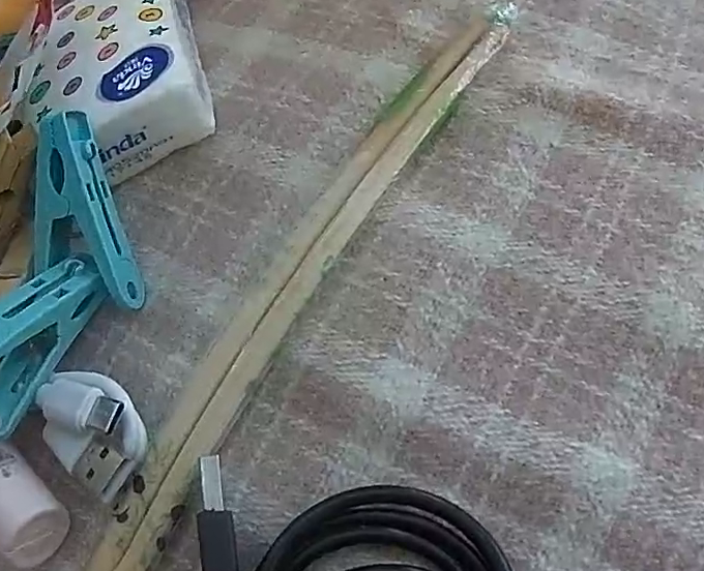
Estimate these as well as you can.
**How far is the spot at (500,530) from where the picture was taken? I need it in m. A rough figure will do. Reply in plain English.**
Estimated at 0.12 m.

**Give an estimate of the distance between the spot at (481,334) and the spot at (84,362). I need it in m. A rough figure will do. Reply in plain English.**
roughly 0.10 m

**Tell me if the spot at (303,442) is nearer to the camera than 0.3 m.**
Yes.

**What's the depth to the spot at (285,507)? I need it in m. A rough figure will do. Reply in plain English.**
Around 0.13 m.

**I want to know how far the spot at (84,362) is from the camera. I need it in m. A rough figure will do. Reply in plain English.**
Around 0.16 m.

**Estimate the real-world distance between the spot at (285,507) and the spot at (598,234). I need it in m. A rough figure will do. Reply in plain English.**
That's roughly 0.10 m.

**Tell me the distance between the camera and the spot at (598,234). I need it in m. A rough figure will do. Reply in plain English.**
That's 0.14 m.

